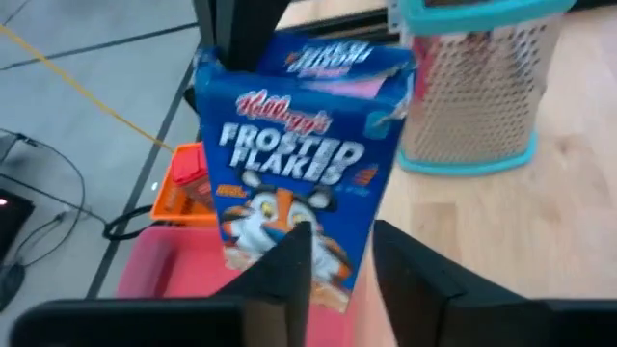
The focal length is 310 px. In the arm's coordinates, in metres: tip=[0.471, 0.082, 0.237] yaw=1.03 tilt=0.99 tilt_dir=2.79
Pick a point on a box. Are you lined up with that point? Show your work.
Box: at (300, 173)
Where the gripper would land, going straight down: (355, 260)
Offset right in the picture ≈ -0.013 m
Offset up in the picture ≈ 0.021 m
Picture right, in the arm's axes = (cos(yaw), sin(yaw)) = (cos(1.03), sin(1.03)) = (0.515, 0.857)
Picture up, in the arm's axes = (-sin(yaw), cos(yaw)) = (-0.857, 0.515)
Move = offset right × picture right + offset up × picture up = -0.013 × (0.515, 0.857) + 0.021 × (-0.857, 0.515) = (-0.025, 0.000) m
Target = tip + move = (0.471, 0.082) + (-0.025, 0.000) = (0.446, 0.082) m
Length of the move = √((-0.025)² + 0.000²) = 0.025 m
Lined up (within 0.02 m)? 0.025 ≥ 0.02, so no
